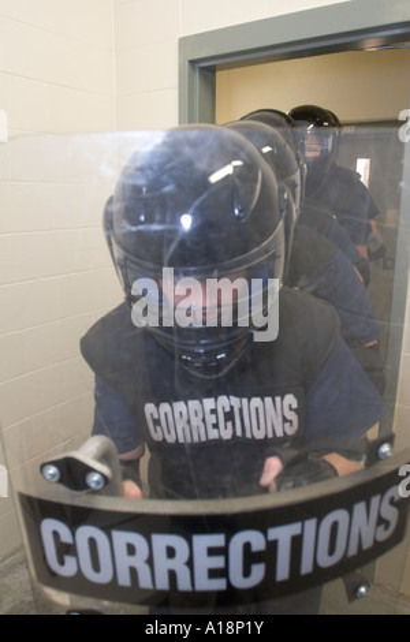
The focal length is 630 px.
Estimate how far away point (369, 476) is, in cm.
83.1
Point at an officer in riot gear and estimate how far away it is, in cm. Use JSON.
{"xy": [220, 368], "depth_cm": 97.2}
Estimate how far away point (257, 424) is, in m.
0.956
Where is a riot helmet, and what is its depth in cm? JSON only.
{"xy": [197, 236], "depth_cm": 83.8}
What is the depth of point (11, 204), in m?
0.945
